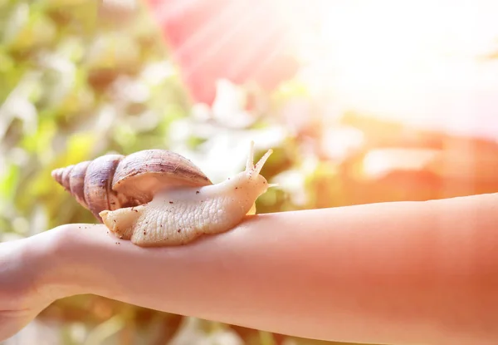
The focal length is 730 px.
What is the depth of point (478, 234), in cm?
33.2
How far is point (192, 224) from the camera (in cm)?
39.3
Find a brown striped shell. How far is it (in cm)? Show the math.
Location: (126, 178)
Endpoints: (63, 186), (199, 170)
Span in the image = √((199 - 63)² + (186 - 170)²) = 137 px
Actual span ≈ 7.9 cm
Distance = focal length · actual span / span in the image = 730 · 7.9 / 137 = 42.1 cm
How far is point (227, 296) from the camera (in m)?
0.372
